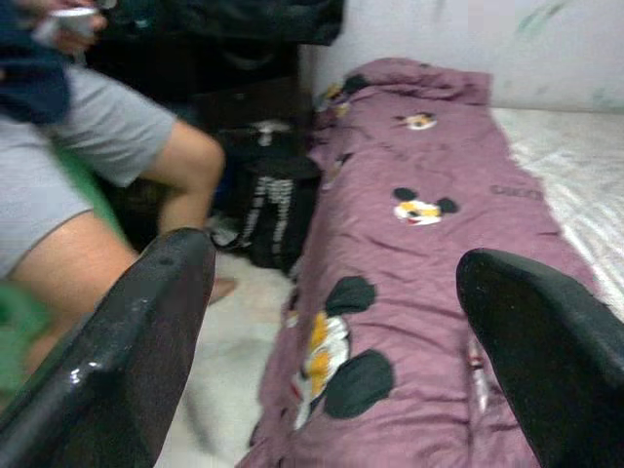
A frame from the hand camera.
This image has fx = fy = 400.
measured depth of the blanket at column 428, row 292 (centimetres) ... 58
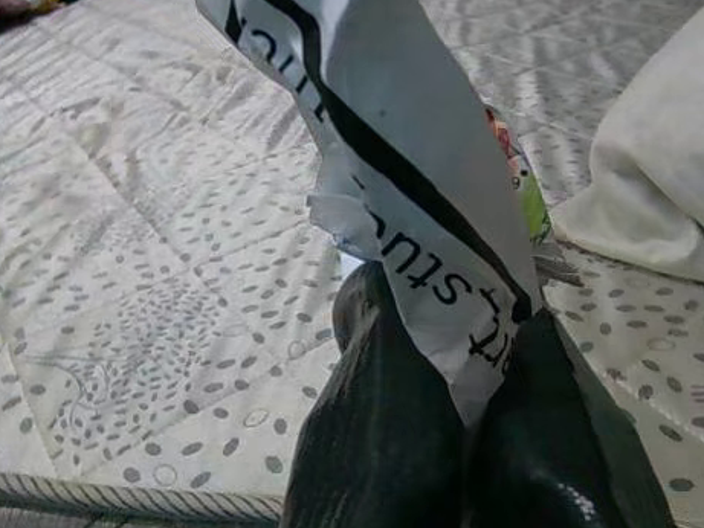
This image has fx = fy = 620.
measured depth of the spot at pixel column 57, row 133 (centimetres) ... 55
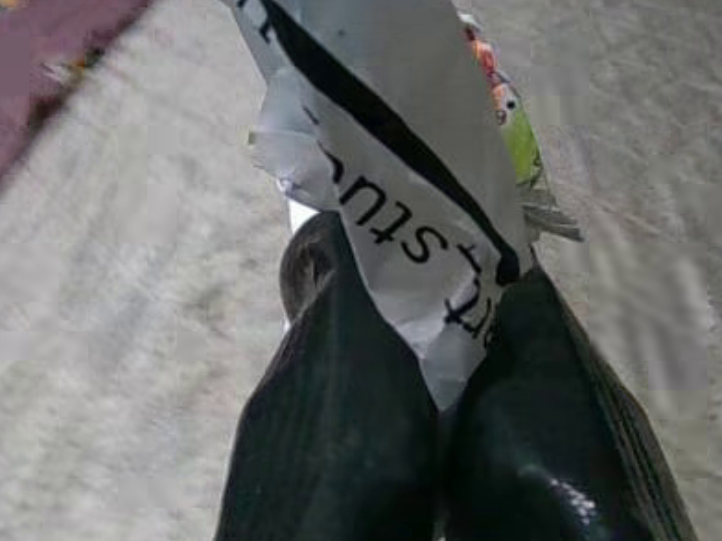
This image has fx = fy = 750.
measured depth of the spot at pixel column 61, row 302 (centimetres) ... 67
